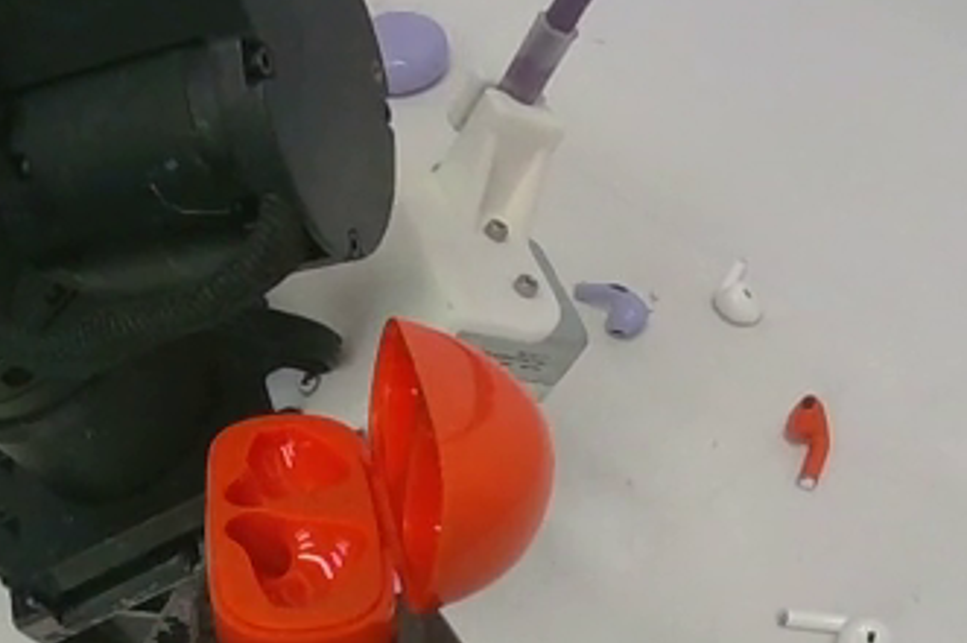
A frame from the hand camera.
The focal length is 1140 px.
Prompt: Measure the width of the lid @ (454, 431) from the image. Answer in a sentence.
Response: The lid @ (454, 431) has a width of 2.1 cm.

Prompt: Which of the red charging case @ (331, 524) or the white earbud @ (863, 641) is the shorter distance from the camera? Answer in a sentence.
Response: Checking the red charging case @ (331, 524) against the white earbud @ (863, 641), the one with less depth is the red charging case.

